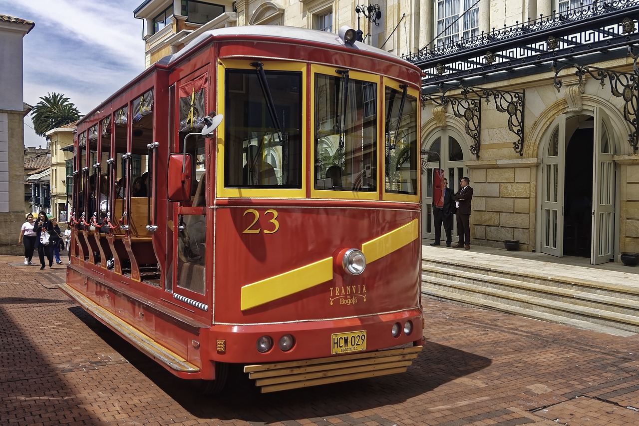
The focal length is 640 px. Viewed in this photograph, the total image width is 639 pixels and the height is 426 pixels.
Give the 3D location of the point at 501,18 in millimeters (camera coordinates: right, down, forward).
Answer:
(4473, -4774, 15695)

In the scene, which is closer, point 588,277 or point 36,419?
point 36,419

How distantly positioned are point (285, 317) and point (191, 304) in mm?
931

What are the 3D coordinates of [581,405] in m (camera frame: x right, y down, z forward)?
(2.37, 1.74, 5.78)

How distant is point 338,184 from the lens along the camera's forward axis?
550 centimetres

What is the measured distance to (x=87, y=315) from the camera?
10.4 metres

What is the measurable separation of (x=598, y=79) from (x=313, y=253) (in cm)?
950

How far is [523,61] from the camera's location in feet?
46.1

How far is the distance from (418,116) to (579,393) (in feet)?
10.1

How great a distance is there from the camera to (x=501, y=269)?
11.9 metres

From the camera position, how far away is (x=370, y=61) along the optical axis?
567 centimetres

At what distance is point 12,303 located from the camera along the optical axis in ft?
37.7

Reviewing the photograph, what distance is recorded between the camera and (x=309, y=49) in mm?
5348

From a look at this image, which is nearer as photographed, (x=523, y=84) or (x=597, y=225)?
(x=597, y=225)

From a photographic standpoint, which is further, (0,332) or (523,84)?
(523,84)

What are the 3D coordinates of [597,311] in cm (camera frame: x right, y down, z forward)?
(416, 148, 955)

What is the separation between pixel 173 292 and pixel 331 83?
2.46 m

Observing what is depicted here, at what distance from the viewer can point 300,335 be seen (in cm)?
521

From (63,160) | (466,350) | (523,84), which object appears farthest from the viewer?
(63,160)

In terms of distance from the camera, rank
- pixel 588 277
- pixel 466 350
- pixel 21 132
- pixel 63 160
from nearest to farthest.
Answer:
pixel 466 350 < pixel 588 277 < pixel 21 132 < pixel 63 160

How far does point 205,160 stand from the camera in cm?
530

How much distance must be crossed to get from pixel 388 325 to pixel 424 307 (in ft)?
18.5

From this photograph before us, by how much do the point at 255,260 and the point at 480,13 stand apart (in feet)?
43.2
